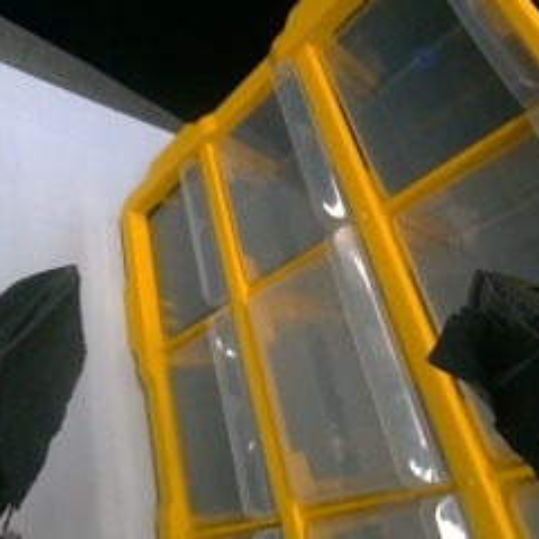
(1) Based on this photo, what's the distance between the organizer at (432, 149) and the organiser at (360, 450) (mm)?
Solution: ~142 mm.
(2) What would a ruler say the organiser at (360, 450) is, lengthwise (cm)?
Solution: ~11.6 cm.
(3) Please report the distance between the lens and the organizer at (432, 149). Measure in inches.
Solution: ~8.8 in.
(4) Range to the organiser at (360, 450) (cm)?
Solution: ~22.3 cm.
